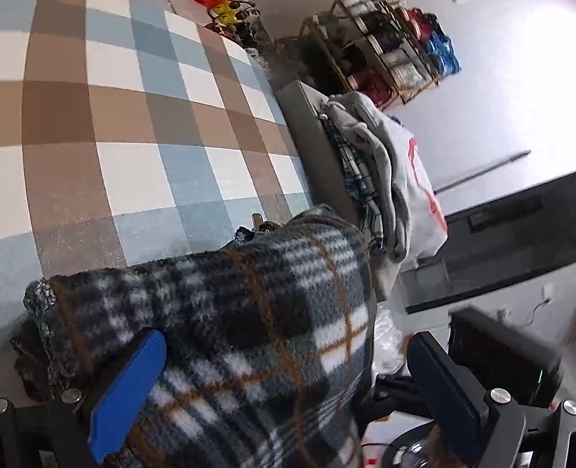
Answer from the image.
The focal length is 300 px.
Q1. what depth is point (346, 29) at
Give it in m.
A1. 1.236 m

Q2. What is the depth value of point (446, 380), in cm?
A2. 7.2 cm

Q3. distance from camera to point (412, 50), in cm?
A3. 108.1 cm

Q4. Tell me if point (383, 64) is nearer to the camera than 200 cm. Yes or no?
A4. yes

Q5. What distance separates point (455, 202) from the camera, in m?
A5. 1.488 m

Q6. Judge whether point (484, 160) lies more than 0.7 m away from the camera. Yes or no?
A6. yes

